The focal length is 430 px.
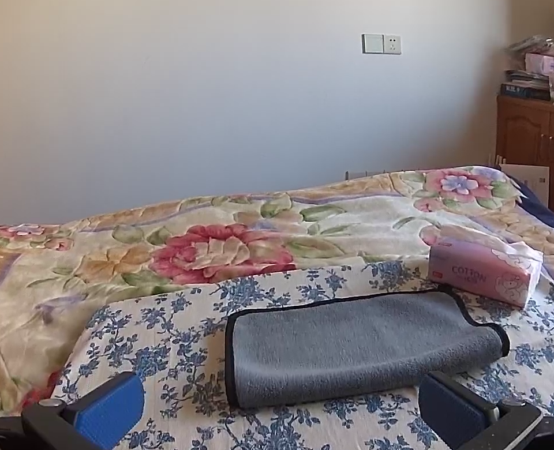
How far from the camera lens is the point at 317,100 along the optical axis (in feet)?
5.676

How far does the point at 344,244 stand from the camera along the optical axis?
80.0 cm

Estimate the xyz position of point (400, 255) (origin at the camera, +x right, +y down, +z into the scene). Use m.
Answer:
(0.207, 0.050, 0.702)

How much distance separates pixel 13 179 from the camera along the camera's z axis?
5.437ft

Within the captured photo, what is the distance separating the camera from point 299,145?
178.6cm

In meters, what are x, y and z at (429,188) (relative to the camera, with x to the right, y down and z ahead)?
(0.382, -0.097, 1.035)

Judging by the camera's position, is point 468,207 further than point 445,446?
Yes

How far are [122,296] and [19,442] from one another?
589 mm

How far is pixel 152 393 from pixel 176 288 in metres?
0.252

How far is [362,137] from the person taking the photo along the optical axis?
1.802 meters

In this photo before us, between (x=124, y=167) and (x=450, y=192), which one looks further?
(x=124, y=167)

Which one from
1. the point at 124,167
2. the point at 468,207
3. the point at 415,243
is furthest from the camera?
the point at 124,167

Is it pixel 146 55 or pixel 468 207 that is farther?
pixel 146 55

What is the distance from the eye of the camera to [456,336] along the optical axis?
0.438 metres

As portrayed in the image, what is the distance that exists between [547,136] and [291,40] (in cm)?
110.9

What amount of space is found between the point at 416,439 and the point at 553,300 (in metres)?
0.347

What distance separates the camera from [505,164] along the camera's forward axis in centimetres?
178.9

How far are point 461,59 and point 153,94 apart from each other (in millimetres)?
1345

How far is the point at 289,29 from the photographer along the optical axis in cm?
161.7

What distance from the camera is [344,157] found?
1825 mm

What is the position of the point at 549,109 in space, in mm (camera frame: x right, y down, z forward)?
(1082, -498, 1432)

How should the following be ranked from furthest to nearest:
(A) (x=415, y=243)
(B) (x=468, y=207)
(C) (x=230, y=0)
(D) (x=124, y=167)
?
(D) (x=124, y=167) → (C) (x=230, y=0) → (B) (x=468, y=207) → (A) (x=415, y=243)

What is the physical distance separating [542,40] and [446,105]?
1.831 feet
